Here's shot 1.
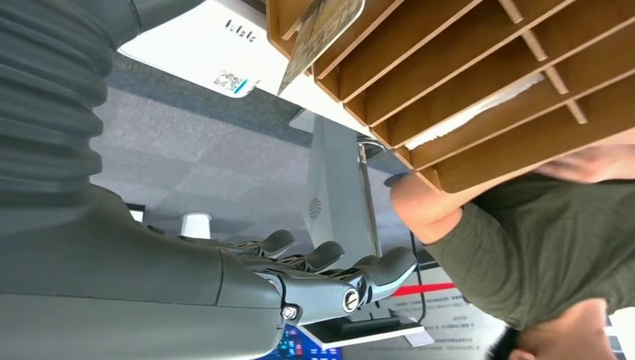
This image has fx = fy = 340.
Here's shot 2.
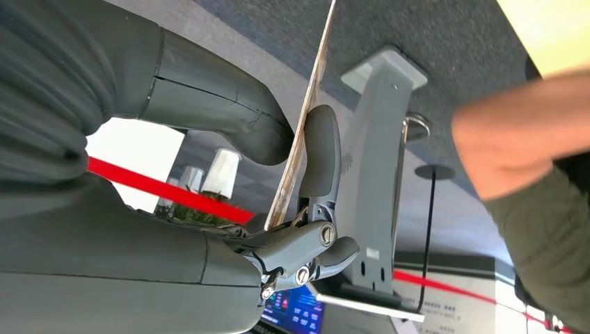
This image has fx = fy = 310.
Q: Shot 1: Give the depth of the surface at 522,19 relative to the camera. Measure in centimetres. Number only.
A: 16
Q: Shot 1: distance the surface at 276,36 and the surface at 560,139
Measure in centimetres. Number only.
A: 19
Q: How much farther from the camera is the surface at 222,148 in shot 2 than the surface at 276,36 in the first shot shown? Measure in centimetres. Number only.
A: 139
